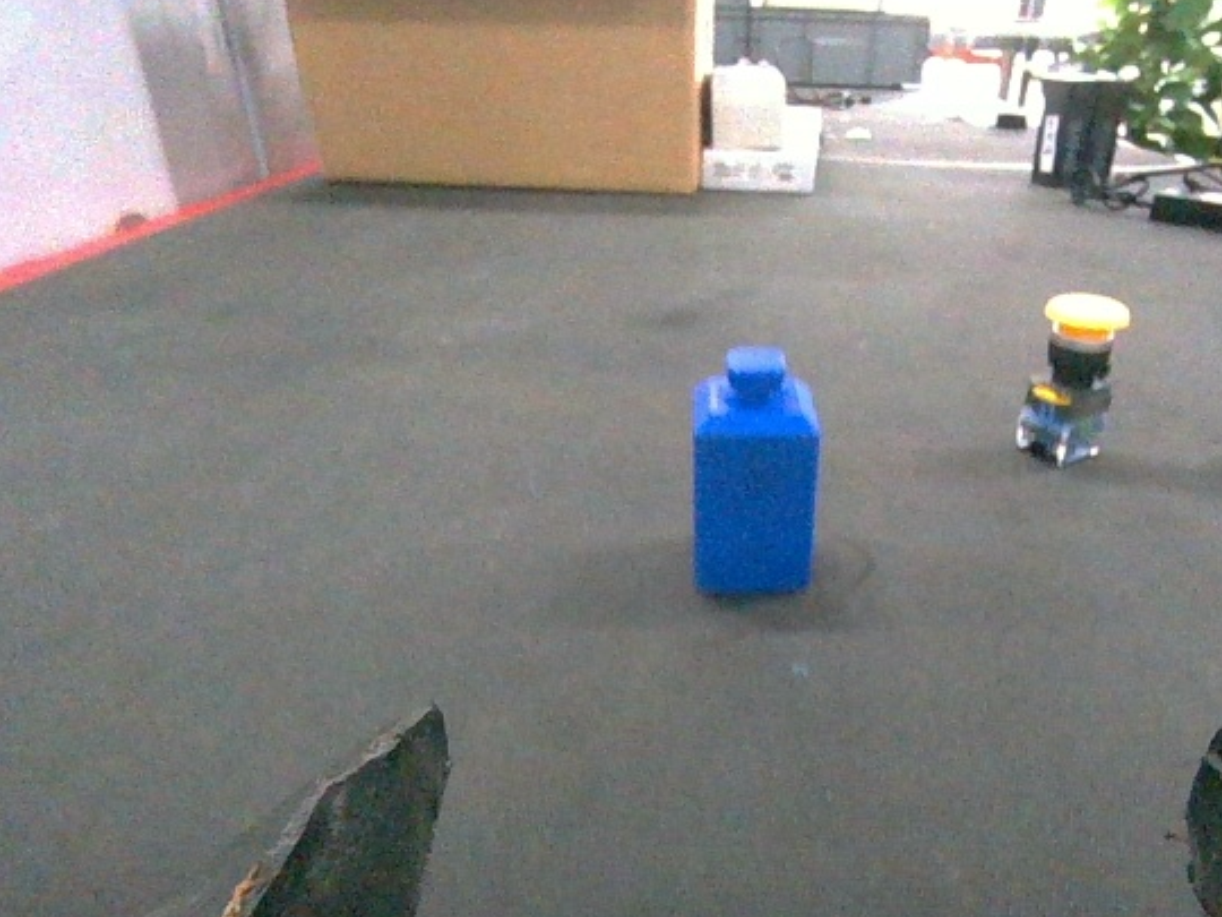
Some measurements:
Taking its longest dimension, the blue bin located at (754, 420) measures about 9.5 centimeters.
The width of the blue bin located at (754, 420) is 4.5 centimeters.
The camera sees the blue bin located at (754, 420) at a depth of 33.5 centimeters.
